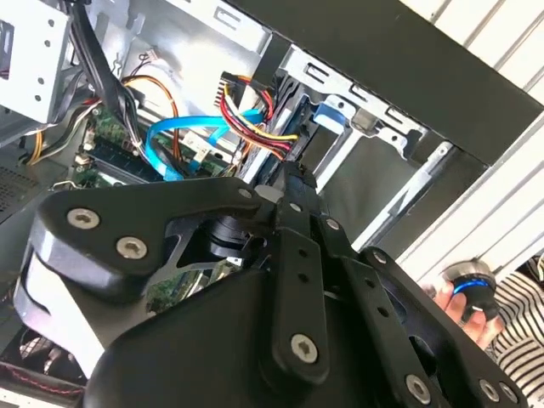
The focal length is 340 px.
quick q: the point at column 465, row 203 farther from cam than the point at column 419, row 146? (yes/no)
Yes
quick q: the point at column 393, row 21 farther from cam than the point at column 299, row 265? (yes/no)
Yes
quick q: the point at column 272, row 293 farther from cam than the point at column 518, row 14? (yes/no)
No
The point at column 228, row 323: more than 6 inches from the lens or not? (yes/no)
No
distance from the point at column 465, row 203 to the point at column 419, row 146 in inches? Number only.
10.3
